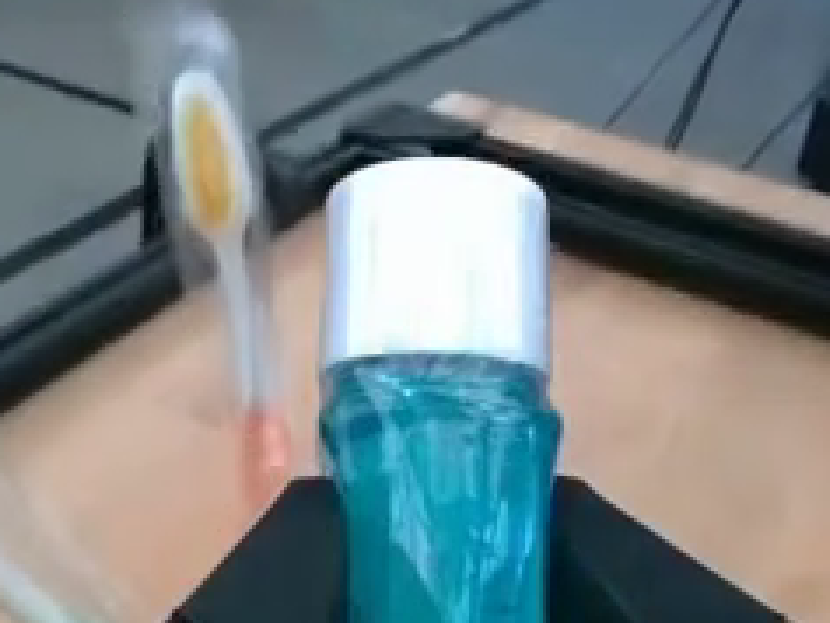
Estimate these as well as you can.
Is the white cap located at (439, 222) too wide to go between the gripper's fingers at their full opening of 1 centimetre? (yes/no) yes
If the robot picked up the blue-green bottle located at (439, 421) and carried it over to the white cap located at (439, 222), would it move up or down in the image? up
